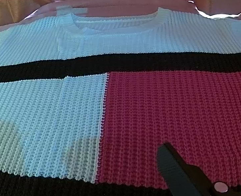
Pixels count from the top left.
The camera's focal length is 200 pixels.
Prompt: Distance of the knit sweater at pixel 59,109 from the lens?
A) 492 millimeters
B) 971 millimeters
C) 250 millimeters
Response: C

Prompt: Find the real distance, not the image one, between the knit sweater at pixel 59,109 and pixel 160,73.
A) 147 millimeters
B) 73 millimeters
Response: A

Prompt: In this image, which is closer: pixel 160,73 or pixel 130,5?
A) pixel 160,73
B) pixel 130,5
Response: A

Prompt: If I'm looking through this camera, how far away is pixel 178,45?
A) 110 millimeters
B) 190 millimeters
C) 63 millimeters
D) 328 millimeters
Response: D

Prompt: Estimate the camera's range to pixel 68,111.
A) 123 millimeters
B) 247 millimeters
Response: B

